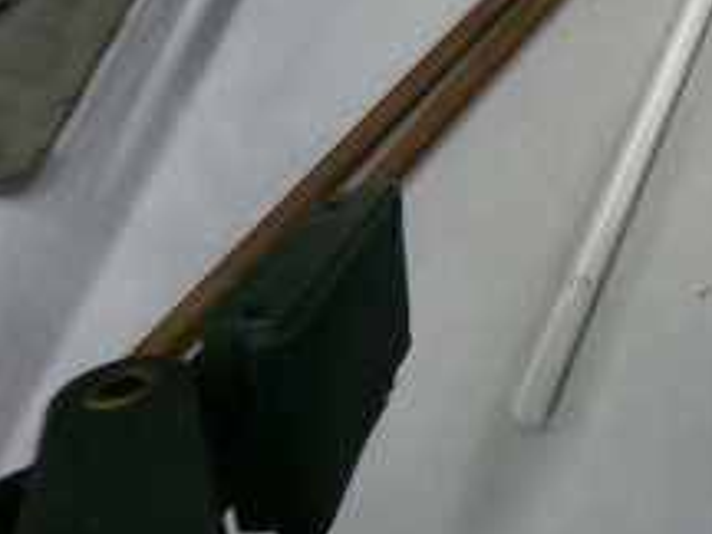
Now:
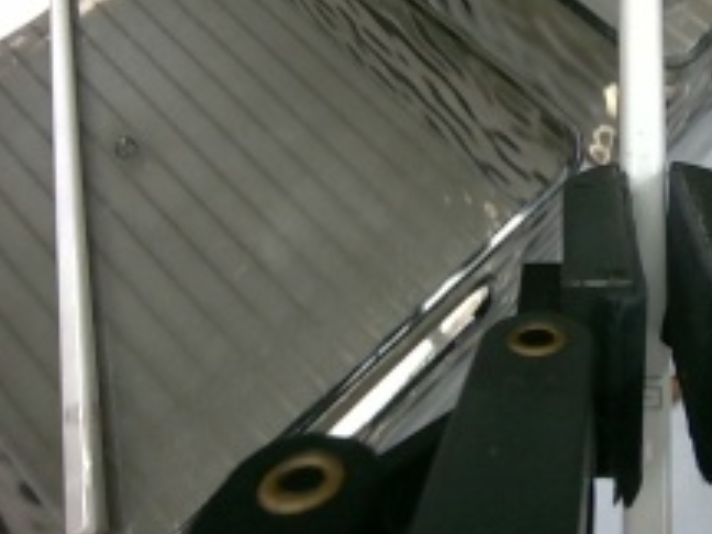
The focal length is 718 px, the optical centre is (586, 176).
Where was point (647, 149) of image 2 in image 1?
moved
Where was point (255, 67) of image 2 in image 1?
out of view
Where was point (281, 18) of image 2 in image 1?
out of view
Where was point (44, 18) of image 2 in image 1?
out of view
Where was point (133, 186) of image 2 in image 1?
out of view
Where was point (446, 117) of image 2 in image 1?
out of view
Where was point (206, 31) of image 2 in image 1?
out of view
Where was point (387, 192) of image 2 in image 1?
out of view
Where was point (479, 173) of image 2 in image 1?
out of view
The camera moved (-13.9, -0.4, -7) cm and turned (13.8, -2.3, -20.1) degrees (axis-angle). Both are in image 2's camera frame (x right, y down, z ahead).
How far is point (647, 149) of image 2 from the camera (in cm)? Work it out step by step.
Same point in image 1: it moved, so can't triangulate
Estimated depth ≈ 9.2 cm
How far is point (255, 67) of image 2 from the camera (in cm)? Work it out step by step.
Same point in image 1: out of view, so can't triangulate
Estimated depth ≈ 24.7 cm
